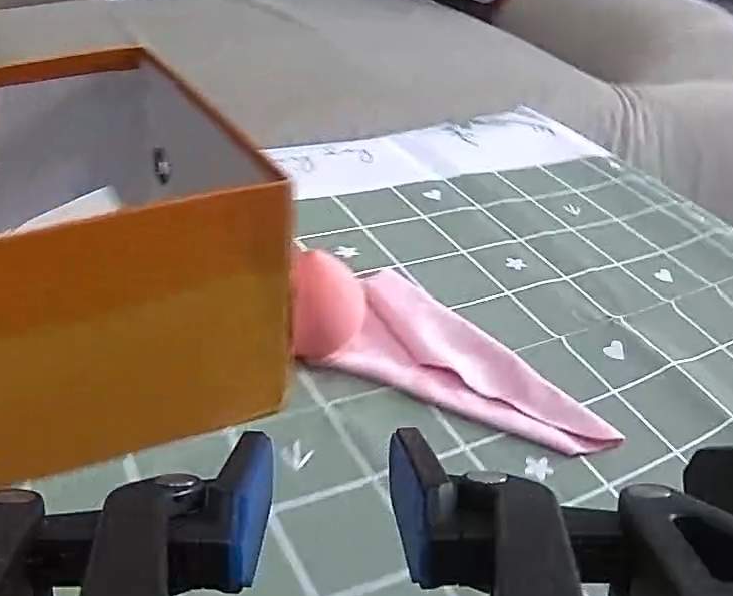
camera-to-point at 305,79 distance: 70.5 centimeters
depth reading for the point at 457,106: 71.7 centimeters
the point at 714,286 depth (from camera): 45.3 centimeters
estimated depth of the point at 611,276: 45.2 centimeters
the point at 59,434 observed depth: 27.4 centimeters
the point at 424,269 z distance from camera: 44.4 centimeters
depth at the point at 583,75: 85.5 centimeters
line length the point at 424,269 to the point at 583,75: 53.5 centimeters
